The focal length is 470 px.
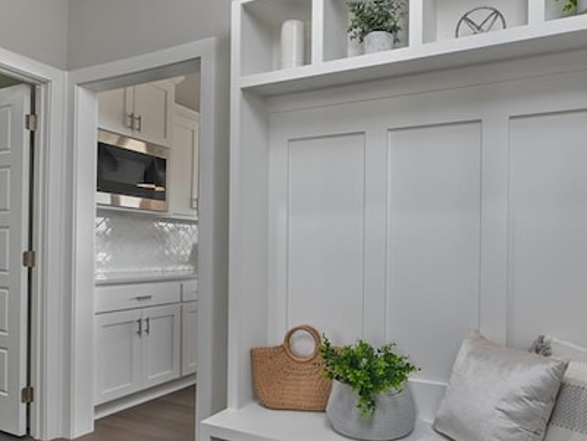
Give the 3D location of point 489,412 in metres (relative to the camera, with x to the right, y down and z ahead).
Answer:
(0.57, 0.56, 1.29)

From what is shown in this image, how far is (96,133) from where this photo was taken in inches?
115

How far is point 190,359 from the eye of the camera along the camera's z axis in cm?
375

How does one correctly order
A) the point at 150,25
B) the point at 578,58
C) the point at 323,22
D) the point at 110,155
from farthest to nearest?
the point at 110,155 → the point at 150,25 → the point at 323,22 → the point at 578,58

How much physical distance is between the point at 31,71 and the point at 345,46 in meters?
1.87

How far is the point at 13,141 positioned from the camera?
2869 mm

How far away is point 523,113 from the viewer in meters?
1.58

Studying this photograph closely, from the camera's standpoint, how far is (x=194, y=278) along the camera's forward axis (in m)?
3.85

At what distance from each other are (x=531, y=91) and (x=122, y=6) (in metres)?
2.24

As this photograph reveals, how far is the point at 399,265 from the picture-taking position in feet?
5.75

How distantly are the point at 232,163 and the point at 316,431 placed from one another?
41.4 inches

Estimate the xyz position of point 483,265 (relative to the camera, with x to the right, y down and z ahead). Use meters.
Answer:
(0.67, 0.16, 1.59)

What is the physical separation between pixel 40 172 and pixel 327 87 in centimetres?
185

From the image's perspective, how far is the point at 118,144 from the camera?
3376 millimetres

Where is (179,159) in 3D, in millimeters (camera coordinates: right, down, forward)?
(-996, -528, 4192)

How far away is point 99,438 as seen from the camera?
2711mm

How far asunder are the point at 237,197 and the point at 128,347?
1887mm

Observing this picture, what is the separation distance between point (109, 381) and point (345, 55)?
8.21 ft

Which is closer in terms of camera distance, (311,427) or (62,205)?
(311,427)

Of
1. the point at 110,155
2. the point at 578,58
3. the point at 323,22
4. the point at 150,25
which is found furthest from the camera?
the point at 110,155

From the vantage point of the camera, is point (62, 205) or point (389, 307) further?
point (62, 205)

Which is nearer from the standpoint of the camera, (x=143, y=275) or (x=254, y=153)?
(x=254, y=153)

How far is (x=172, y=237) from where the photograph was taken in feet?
13.8
